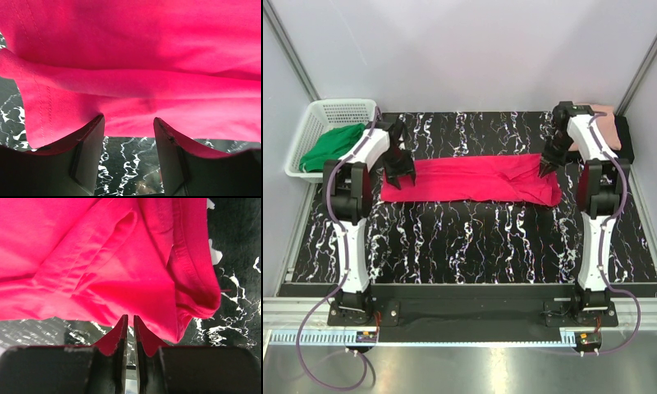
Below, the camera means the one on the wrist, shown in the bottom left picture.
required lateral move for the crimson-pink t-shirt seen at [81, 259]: left
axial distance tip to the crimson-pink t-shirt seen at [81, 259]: 4.8 cm
